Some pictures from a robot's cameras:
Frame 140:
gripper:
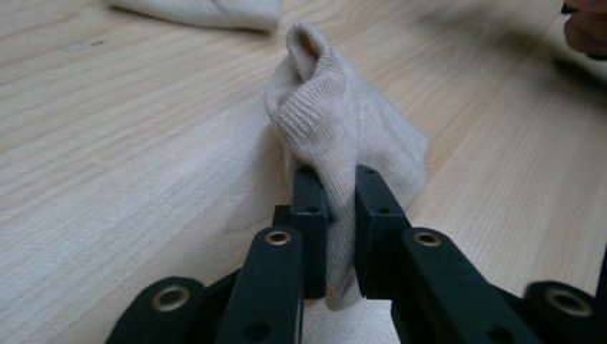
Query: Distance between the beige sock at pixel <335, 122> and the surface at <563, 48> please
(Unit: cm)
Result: 30.4
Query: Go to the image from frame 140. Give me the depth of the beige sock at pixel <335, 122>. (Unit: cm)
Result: 8.4
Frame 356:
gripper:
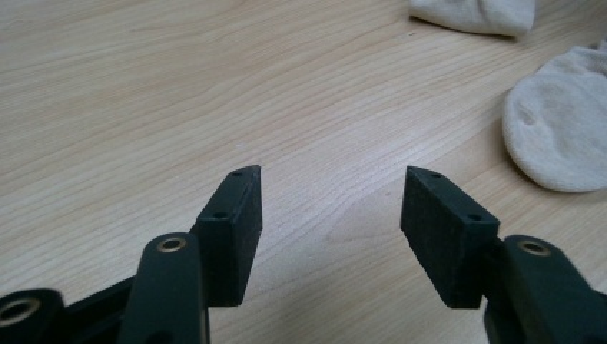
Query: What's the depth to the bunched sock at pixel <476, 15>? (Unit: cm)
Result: 23.4
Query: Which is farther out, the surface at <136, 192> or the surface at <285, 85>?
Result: surface at <285, 85>
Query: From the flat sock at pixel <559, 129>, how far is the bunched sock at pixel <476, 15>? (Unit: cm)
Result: 11.6
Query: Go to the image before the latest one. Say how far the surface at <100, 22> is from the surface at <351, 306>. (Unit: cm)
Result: 17.0
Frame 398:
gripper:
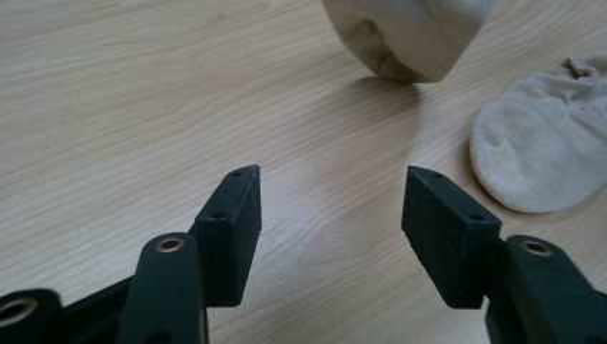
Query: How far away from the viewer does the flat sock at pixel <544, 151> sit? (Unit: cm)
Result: 17.8
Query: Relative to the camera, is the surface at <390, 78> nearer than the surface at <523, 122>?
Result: no
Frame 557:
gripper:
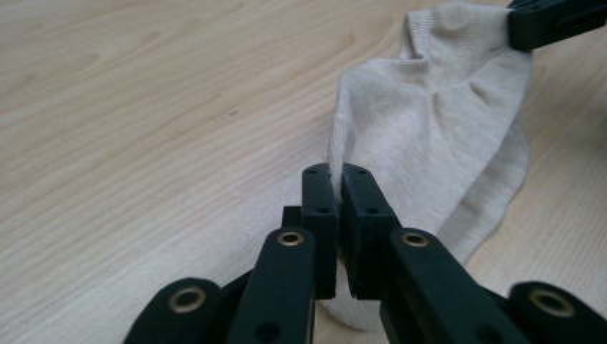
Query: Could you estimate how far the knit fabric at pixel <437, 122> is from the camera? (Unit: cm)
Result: 13.7
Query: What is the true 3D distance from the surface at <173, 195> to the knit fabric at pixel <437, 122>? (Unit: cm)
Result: 13.7
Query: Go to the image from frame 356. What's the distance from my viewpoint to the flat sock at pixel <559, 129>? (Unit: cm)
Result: 17.0
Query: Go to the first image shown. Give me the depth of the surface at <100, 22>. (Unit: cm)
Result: 14.7
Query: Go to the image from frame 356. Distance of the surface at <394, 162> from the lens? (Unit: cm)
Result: 17.1
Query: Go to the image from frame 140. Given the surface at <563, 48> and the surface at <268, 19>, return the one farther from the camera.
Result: surface at <563, 48>
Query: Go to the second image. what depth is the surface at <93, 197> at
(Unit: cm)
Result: 16.1
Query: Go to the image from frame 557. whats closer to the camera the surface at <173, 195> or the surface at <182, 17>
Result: surface at <173, 195>
